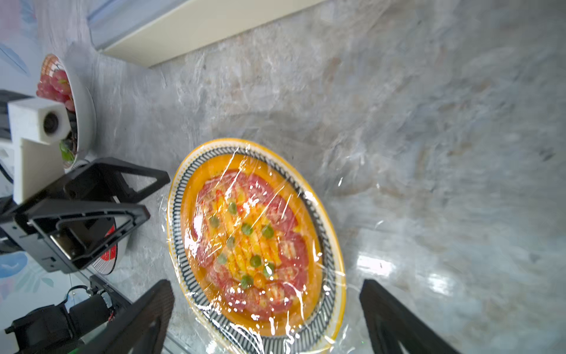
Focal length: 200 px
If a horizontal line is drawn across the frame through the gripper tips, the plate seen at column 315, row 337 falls below it.
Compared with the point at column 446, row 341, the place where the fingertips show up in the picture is higher.
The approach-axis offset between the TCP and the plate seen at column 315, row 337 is 1.1 inches.
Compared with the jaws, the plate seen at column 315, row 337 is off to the right.
